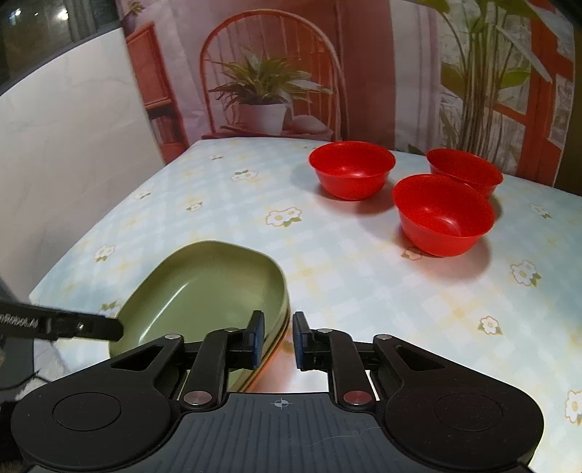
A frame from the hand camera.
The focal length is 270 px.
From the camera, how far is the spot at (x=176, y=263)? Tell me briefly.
0.211 meters, roughly.

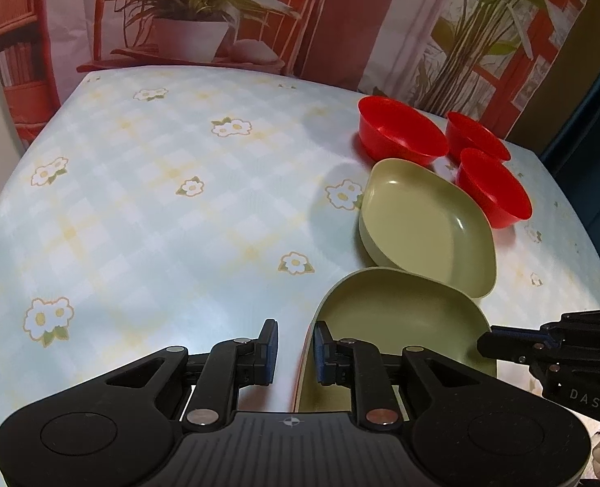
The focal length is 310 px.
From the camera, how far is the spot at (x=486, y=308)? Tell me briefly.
0.240 meters, roughly.

